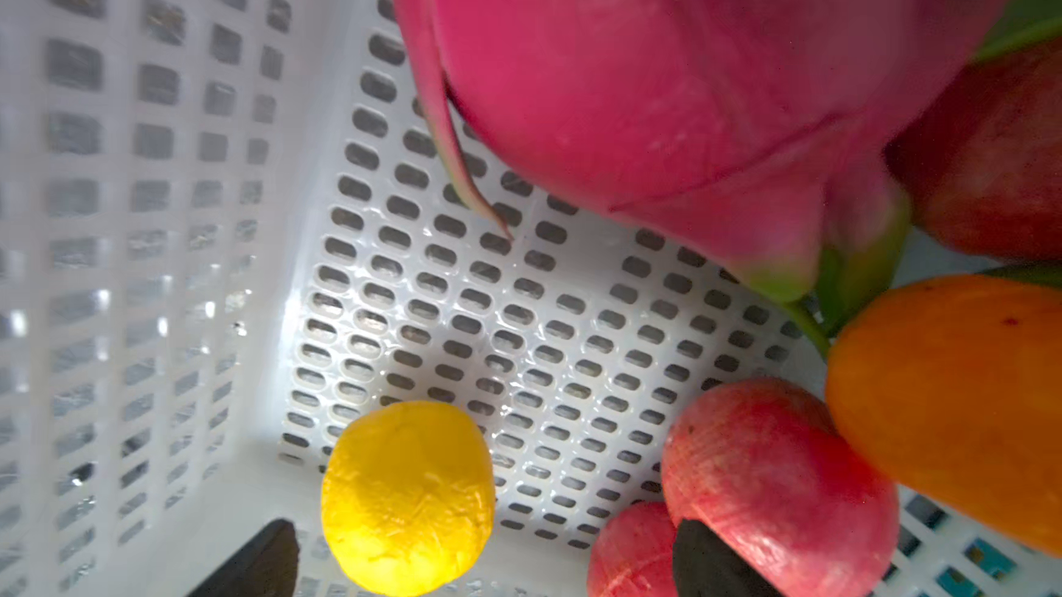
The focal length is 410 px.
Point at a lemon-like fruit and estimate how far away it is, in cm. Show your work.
Location: (406, 501)
Opposite edges: (320, 506), (494, 494)
Size in the image = √((494 - 320)² + (506 - 494)²) = 174 px
Real size ≈ 5.4 cm
Distance = focal length · real size / size in the image = 410 · 5.4 / 174 = 12.7 cm
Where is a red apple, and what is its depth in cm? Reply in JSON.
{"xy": [764, 473], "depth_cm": 10.9}
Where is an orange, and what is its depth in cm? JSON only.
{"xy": [946, 362], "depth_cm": 7.7}
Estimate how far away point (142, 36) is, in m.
0.072
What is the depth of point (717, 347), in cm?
14.9
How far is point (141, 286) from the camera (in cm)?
9.1
